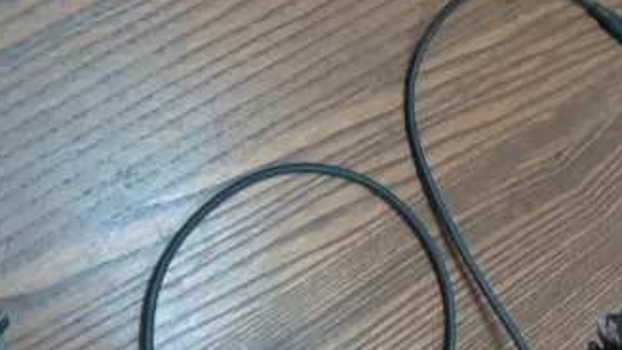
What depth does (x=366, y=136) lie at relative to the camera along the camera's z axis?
28.5 centimetres

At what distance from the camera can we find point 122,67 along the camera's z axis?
25.5cm

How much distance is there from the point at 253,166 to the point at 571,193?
0.167 m

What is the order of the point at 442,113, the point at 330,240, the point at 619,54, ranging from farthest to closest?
1. the point at 619,54
2. the point at 442,113
3. the point at 330,240

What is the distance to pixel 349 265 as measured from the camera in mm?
267

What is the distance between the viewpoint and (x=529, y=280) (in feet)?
0.970

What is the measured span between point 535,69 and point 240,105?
16.5cm

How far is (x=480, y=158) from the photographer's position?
303 millimetres

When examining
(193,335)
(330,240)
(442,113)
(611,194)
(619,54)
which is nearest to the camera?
(193,335)

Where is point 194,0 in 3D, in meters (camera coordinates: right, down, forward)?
(-0.052, -0.078, 0.273)

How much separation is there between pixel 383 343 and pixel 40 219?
146 mm

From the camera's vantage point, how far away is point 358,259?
26.9 centimetres

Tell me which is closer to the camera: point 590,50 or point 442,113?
point 442,113

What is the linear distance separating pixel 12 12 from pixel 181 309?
0.450ft

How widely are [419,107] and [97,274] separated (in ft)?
0.535

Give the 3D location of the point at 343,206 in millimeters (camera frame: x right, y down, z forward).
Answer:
(14, 13, 273)

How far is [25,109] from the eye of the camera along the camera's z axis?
0.238 m

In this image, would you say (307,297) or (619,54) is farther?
(619,54)

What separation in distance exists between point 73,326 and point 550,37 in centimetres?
27.9

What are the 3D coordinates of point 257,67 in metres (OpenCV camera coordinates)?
(-0.024, -0.048, 0.275)

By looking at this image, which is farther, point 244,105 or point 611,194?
point 611,194

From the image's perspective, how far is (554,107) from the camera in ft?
1.071

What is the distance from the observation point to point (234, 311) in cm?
24.7
